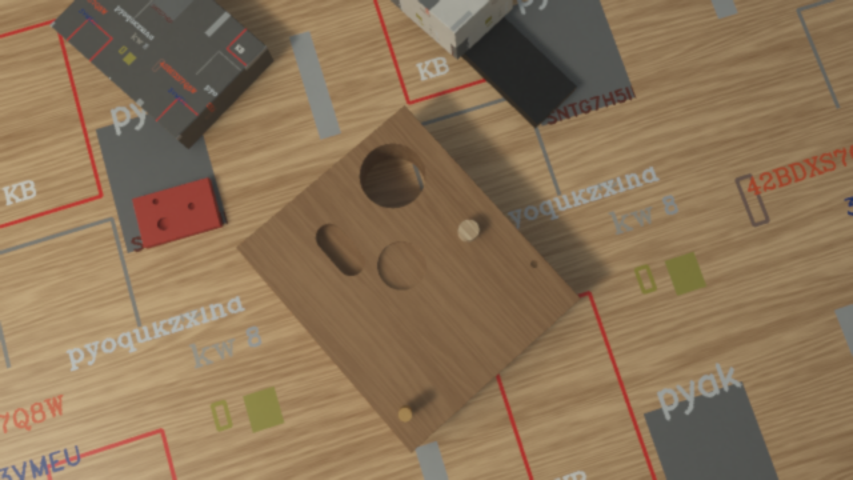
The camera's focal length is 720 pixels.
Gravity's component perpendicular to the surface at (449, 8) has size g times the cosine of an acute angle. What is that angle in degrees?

8

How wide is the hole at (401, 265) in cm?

3.8

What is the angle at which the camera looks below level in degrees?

82

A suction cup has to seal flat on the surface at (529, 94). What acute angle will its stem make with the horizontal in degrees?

90

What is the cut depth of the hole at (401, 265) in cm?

0.4

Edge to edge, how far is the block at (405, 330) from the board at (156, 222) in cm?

3.3

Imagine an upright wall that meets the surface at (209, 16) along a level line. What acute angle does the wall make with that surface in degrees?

90

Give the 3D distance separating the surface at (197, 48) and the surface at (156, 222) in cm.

14.7

